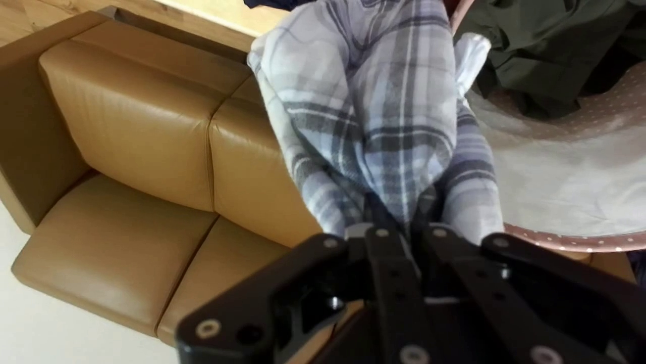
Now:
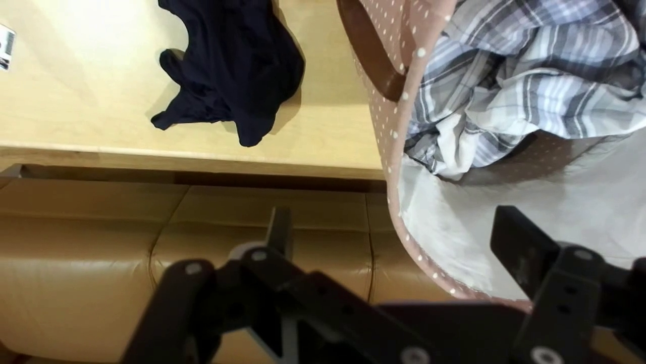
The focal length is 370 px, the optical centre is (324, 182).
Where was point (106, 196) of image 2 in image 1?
[183, 57]
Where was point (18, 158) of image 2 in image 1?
[115, 0]
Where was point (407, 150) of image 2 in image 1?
hidden
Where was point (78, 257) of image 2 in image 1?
[153, 102]
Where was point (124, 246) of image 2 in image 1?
[191, 105]
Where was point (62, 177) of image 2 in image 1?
[148, 29]
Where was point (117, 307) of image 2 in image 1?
[174, 154]
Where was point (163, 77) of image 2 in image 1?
out of view
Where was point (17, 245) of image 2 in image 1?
[107, 77]
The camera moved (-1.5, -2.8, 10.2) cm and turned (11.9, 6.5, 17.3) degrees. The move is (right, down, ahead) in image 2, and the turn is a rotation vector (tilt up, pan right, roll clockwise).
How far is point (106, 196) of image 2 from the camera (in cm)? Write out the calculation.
In image 1: (183, 57)
Lens distortion: small
Without the rotation = (183, 57) rotated by (-11.9, -6.5, -17.3) degrees = (119, 187)
Parallax in x = 119 - 106 = 13 px
Pixels from centre = 119 - 324 = -205 px
Depth = (focal length * move right - pixels from centre * move ahead) / parallax = (370 * (-1.5) - (-205) * 10.2) / 13 = (-555 - (-2091)) / 13 = 1536 / 13 = 118.2 cm
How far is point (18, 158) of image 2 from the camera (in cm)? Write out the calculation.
In image 1: (115, 0)
Lens distortion: small
Without the rotation = (115, 0) rotated by (-11.9, -6.5, -17.3) degrees = (36, 152)
Parallax in x = 36 - 18 = 18 px
Pixels from centre = 36 - 324 = -288 px
Depth = (focal length * move right - pixels from centre * move ahead) / parallax = (370 * (-1.5) - (-288) * 10.2) / 18 = (-555 - (-2937.6)) / 18 = 2382.6 / 18 = 132.4 cm
